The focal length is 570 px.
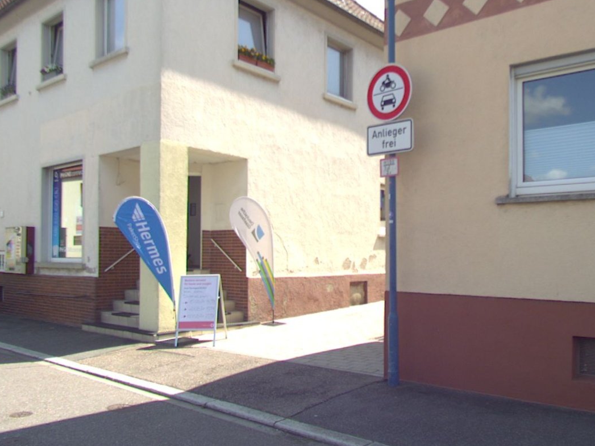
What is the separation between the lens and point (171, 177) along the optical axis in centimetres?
966

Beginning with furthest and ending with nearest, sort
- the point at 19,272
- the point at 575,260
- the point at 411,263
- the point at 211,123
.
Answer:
the point at 411,263 → the point at 19,272 → the point at 211,123 → the point at 575,260

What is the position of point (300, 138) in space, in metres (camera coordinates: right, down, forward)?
(0.09, -1.77, 12.38)

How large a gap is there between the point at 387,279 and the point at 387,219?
161cm

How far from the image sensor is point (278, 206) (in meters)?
11.7

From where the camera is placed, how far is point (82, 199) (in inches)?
488

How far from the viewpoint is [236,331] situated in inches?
408

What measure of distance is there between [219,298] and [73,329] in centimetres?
360

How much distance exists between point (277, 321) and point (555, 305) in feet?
22.5

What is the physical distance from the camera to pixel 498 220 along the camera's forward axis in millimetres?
5548

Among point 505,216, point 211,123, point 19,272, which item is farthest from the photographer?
point 19,272

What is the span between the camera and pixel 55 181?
12.5m

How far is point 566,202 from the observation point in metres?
5.13

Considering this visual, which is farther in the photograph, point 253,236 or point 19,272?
point 19,272

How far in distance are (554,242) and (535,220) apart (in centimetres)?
27

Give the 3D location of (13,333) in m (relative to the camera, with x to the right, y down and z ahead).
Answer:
(-5.37, 2.04, 10.83)

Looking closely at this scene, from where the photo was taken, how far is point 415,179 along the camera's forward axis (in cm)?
1619

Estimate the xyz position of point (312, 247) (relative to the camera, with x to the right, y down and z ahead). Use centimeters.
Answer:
(35, 53, 1254)

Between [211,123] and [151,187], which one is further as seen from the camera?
[211,123]

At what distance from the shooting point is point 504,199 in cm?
549

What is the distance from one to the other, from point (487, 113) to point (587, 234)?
4.96 ft

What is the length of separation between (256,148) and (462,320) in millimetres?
6552

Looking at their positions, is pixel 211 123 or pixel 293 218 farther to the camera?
pixel 293 218
